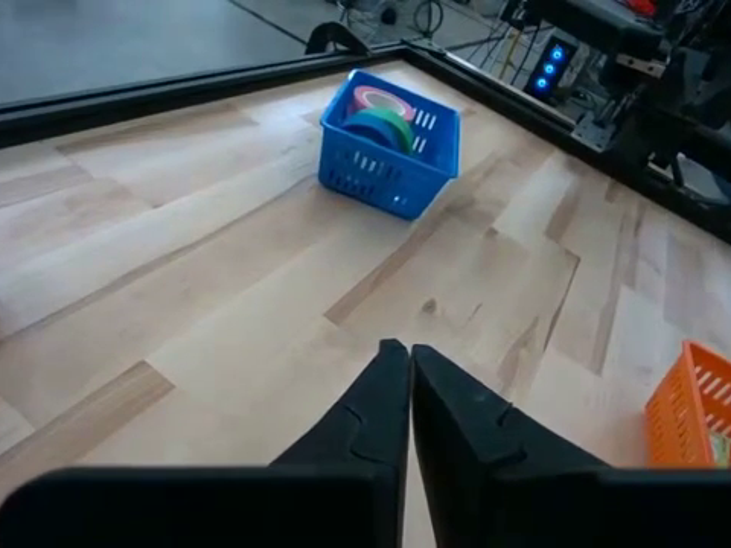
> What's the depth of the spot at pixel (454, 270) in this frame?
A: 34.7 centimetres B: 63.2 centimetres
A
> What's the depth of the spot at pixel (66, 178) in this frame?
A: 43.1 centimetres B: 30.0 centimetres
B
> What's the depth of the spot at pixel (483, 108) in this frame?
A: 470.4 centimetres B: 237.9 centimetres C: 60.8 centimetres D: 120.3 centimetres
C
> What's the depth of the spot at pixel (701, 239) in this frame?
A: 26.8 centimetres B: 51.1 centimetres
B
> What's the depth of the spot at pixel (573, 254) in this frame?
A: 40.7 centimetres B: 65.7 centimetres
A
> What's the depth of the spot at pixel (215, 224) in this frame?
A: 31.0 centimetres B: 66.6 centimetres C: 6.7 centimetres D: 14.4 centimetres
A
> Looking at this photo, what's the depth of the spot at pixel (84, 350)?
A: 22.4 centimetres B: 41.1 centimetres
A
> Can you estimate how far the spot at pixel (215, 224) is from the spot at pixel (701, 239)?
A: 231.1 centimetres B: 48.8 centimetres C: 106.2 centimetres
B
